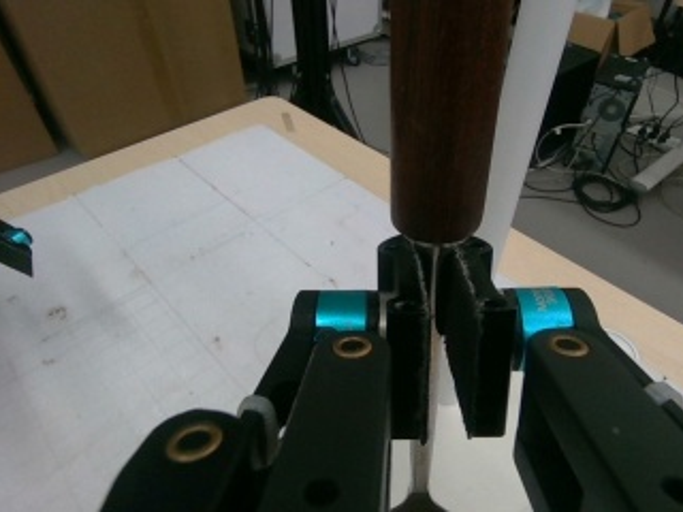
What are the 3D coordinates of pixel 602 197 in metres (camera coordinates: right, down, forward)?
(0.901, -0.203, 1.522)

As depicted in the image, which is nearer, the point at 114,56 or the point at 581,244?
the point at 581,244

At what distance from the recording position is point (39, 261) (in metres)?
0.501

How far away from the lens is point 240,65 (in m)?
2.038

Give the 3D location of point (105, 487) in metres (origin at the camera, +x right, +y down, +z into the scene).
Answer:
(-0.161, 0.159, 0.331)

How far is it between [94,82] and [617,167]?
193.2 cm

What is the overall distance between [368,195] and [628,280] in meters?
1.060

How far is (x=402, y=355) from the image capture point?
0.269 ft

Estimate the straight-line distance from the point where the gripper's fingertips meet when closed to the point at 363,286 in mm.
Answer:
340

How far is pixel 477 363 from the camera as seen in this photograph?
78mm

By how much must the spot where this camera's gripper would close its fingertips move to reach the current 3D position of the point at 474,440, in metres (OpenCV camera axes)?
(0.075, 0.121, 0.206)

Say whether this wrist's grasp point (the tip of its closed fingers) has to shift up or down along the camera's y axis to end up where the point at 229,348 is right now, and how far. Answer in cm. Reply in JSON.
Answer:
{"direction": "down", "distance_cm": 7.2}

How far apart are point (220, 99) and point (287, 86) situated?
32.6 cm

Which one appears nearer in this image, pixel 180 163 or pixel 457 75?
pixel 457 75

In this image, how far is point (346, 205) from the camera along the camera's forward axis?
1.801 ft

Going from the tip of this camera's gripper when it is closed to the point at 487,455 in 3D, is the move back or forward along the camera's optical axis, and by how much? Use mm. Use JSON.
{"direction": "forward", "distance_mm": 197}

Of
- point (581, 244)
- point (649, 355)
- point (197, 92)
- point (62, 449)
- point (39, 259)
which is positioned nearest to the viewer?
point (62, 449)

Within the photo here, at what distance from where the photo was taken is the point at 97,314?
0.445m

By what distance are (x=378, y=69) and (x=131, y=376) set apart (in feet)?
7.628

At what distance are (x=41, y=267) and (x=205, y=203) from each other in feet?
0.577

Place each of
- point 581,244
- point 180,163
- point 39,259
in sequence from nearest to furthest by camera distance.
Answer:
point 39,259 < point 180,163 < point 581,244

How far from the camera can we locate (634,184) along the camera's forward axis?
1467 mm

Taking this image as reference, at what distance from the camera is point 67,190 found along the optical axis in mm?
612

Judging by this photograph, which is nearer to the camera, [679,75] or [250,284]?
[250,284]

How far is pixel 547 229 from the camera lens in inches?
56.34

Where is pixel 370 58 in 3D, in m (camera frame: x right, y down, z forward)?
(0.161, -1.082, 2.532)
